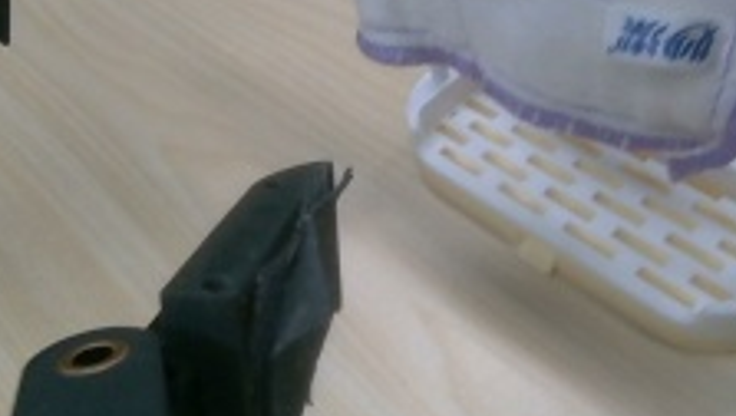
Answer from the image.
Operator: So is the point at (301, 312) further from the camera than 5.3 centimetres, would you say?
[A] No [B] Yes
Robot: B
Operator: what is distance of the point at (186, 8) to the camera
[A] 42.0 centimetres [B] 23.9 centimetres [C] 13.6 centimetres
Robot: A
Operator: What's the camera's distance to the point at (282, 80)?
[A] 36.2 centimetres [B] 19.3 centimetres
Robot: A
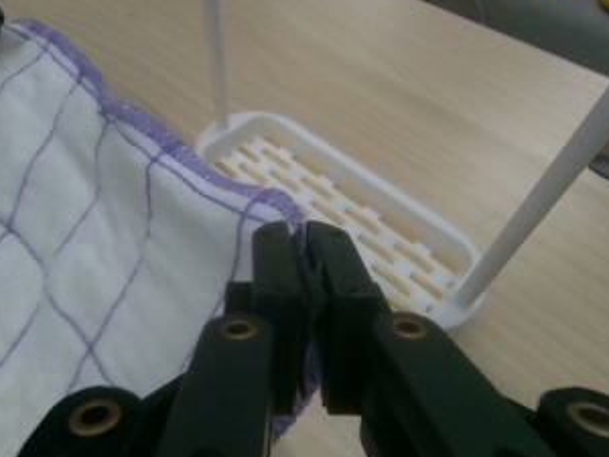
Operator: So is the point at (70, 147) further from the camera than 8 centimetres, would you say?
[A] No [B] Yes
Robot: B
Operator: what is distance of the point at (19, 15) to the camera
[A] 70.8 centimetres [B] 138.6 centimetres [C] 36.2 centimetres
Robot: C
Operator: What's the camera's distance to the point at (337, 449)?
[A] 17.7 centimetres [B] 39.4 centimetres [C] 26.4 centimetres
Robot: A
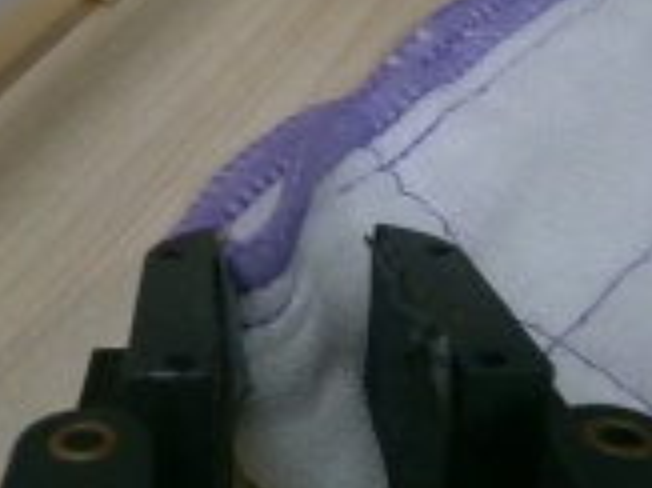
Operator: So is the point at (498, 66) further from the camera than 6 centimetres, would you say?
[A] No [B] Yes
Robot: B
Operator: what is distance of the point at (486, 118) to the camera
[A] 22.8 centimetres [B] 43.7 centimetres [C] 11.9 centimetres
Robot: C
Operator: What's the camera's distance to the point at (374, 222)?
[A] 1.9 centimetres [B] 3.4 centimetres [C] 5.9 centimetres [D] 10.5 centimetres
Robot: D
